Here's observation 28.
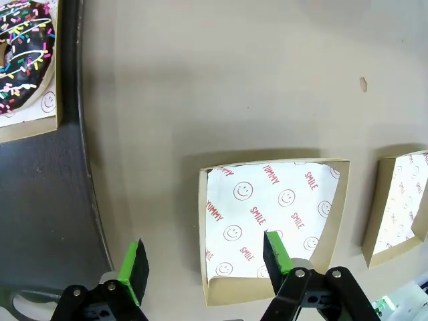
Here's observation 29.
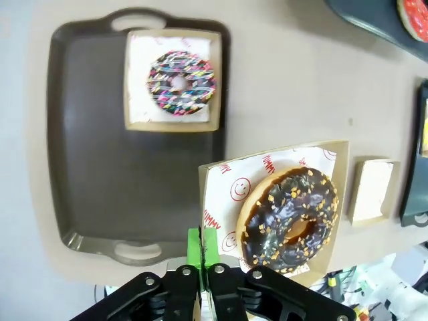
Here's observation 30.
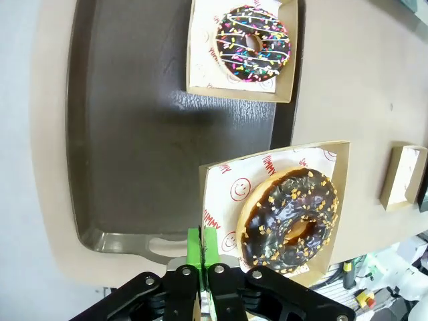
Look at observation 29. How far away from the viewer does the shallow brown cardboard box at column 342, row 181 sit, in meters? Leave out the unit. 0.189
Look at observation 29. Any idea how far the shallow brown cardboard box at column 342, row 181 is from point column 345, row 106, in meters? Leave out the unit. 0.296
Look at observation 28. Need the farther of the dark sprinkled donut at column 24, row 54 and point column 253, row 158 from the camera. point column 253, row 158
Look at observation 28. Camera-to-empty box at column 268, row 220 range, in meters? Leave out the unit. 0.231
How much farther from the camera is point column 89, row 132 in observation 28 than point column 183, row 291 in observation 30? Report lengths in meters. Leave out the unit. 0.101
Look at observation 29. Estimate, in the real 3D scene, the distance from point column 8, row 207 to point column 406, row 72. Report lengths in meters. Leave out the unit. 0.930
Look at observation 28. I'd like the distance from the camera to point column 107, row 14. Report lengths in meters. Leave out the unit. 0.161
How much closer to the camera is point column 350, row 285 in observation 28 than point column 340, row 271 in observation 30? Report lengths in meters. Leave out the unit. 0.635
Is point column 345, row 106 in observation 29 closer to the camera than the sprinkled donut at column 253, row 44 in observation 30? No
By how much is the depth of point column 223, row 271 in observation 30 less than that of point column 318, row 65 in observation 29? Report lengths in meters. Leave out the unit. 0.288
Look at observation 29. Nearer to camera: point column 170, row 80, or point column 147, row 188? point column 170, row 80
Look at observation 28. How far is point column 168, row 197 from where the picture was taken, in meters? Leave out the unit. 0.211
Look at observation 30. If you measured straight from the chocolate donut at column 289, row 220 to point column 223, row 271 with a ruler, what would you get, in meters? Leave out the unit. 0.075
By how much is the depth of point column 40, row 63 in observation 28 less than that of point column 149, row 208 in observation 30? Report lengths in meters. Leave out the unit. 0.200
